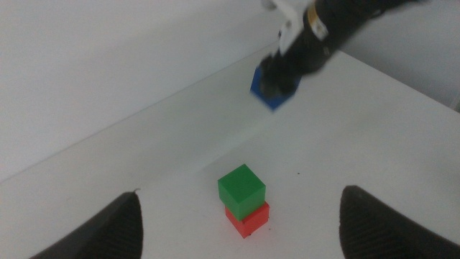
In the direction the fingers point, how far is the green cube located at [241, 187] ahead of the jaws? ~0.290 m
